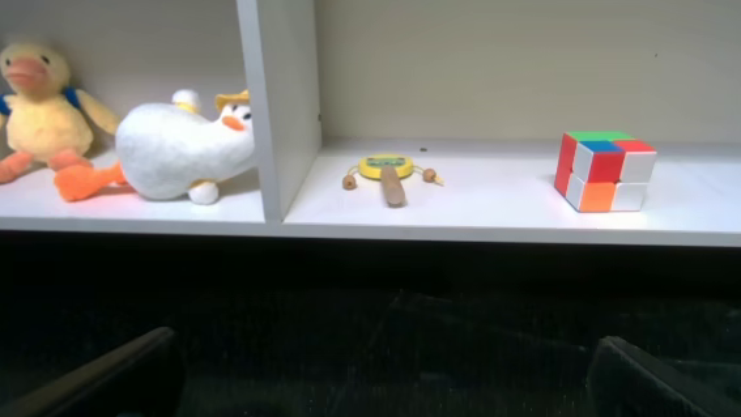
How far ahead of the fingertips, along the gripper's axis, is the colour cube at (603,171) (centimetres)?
21.7 cm.
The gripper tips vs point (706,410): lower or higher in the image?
Higher.
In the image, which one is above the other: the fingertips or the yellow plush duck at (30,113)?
The yellow plush duck at (30,113).
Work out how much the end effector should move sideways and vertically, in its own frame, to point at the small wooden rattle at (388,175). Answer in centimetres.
Left: 0.4 cm, then down: 7.9 cm.
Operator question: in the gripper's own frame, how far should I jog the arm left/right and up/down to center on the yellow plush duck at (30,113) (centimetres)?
Left: 32.7 cm, then down: 3.2 cm.
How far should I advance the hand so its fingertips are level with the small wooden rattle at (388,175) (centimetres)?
27.1 cm.
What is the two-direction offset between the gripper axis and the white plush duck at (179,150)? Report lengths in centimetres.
Left: 15.9 cm, then down: 3.9 cm.
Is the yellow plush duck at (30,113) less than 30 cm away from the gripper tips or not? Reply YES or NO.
NO.
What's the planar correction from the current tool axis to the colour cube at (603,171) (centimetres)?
Right: 15.3 cm, then down: 5.1 cm.
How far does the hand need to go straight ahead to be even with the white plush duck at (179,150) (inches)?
8.8 in.
